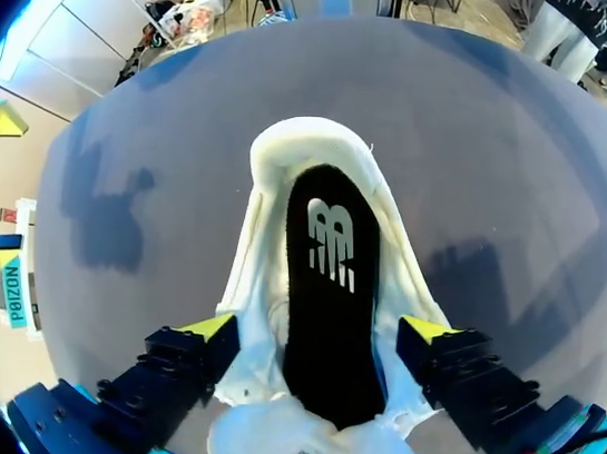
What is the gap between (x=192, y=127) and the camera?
228 millimetres

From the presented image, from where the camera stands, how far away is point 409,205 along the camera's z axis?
7.05 inches

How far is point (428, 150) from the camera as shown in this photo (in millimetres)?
180

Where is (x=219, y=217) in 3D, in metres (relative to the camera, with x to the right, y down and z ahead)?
(-0.077, -0.009, 0.208)

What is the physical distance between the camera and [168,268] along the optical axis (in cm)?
21.5

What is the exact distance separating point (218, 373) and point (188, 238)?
0.16 metres

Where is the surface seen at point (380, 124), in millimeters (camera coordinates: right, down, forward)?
(68, -93, 190)

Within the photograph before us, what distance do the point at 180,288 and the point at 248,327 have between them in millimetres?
142

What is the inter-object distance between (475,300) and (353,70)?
0.25m

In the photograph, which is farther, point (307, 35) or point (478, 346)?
point (307, 35)

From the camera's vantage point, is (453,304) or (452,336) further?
(453,304)

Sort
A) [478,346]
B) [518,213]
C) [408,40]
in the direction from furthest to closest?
[408,40]
[518,213]
[478,346]

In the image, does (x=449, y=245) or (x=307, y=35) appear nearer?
(x=449, y=245)

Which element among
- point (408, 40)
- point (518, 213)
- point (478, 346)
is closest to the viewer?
point (478, 346)

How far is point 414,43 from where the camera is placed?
19.2 cm

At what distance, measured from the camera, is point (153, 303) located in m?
0.22

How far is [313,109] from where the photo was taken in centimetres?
20.3

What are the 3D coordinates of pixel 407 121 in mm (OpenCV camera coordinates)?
(94, -97, 186)

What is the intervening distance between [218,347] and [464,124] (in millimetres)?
261

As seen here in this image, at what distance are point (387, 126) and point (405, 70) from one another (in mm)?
81

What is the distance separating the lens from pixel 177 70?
25.0cm

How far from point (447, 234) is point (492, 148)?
0.352 ft

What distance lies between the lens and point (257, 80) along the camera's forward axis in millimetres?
219
